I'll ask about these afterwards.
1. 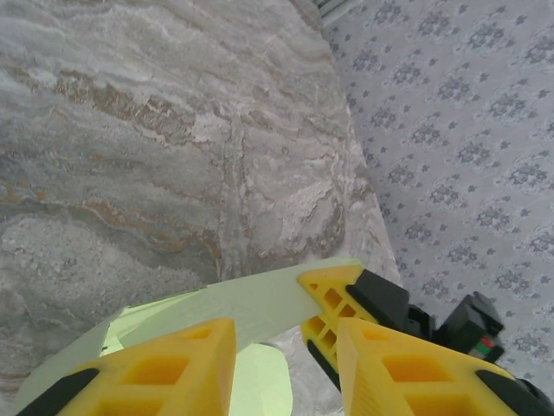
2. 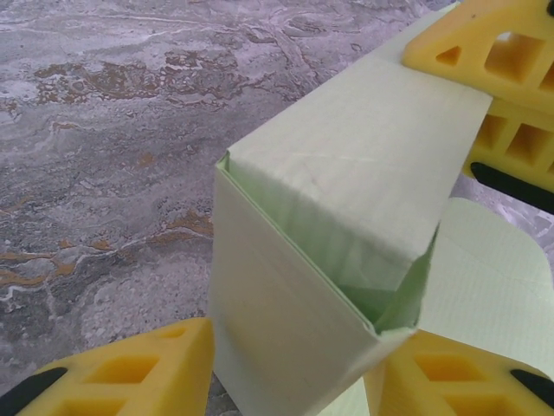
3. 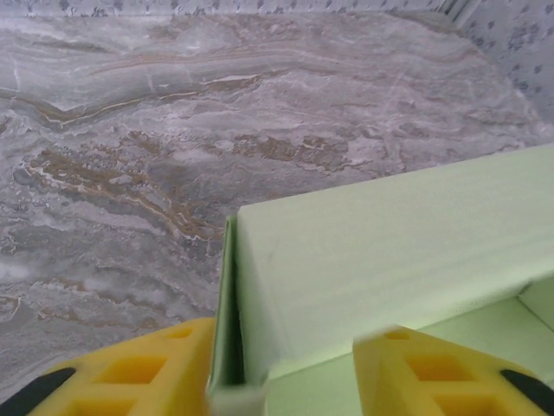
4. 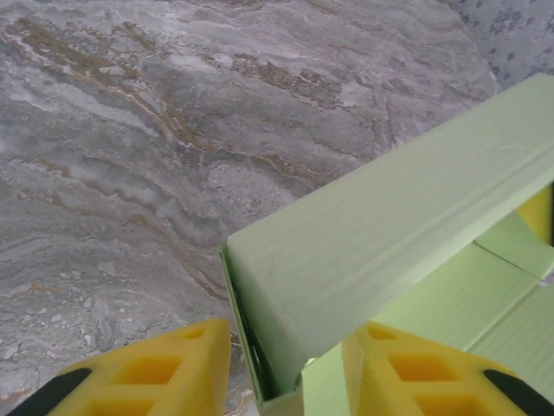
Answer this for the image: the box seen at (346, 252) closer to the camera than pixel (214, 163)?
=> Yes.
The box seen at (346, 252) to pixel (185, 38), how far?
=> 0.277m.
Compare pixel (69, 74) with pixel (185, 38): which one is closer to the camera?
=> Pixel (69, 74).
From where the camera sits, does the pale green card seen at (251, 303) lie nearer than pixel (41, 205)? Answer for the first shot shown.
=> Yes.
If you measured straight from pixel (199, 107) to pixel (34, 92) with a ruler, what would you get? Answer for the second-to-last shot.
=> 0.137m.
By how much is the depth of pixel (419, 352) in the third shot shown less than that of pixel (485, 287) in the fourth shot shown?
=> 0.105m.
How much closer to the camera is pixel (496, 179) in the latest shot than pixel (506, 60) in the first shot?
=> 0.435m.
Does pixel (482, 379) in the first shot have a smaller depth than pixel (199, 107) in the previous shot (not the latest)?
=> Yes.
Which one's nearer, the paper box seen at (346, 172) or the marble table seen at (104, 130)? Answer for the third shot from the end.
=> The paper box.
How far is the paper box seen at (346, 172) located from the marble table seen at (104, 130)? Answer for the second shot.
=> 0.146m.
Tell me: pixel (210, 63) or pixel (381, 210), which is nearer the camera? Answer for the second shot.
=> Pixel (381, 210).
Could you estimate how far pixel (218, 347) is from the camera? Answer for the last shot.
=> 0.079m.
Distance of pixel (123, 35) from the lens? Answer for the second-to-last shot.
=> 0.347m.
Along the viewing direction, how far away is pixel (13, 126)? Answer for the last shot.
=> 0.201m.
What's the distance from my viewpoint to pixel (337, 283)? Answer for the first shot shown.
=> 0.193m.
